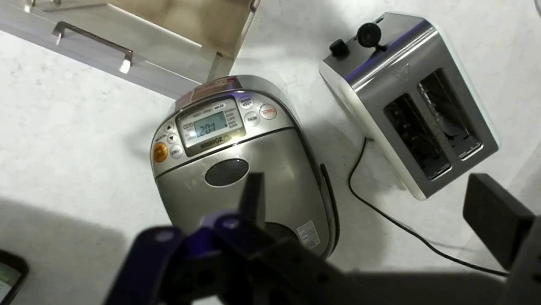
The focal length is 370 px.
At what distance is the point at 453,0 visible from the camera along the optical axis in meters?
0.629

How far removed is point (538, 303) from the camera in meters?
0.072

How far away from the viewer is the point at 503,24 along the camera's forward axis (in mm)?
652

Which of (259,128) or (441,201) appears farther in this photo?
(441,201)

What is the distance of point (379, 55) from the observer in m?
0.482

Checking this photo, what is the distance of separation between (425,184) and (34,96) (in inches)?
25.13

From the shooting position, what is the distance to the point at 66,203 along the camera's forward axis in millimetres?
713

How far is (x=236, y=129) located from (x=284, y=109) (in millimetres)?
80

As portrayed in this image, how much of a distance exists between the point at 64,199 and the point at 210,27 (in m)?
1.005

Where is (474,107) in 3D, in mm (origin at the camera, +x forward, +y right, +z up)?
(514, 292, 64)

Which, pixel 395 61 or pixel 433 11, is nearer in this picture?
pixel 395 61

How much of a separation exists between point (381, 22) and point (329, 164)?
0.938 feet

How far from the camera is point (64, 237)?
0.740 m

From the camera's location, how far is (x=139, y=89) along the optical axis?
643 millimetres

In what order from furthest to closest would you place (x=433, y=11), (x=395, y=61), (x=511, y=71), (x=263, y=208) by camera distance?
(x=511, y=71)
(x=433, y=11)
(x=395, y=61)
(x=263, y=208)

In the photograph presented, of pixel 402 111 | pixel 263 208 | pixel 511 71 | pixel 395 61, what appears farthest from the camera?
pixel 511 71

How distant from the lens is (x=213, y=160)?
0.491 metres

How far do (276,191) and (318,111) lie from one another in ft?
0.757

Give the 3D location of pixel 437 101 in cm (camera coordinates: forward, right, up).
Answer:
(58.2, 26.8, 8.1)

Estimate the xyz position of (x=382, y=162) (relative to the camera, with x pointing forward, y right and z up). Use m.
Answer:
(0.744, 0.228, -0.020)

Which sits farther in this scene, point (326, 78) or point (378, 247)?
point (378, 247)

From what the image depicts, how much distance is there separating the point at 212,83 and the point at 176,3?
1.037m

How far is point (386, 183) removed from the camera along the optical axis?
0.765 meters
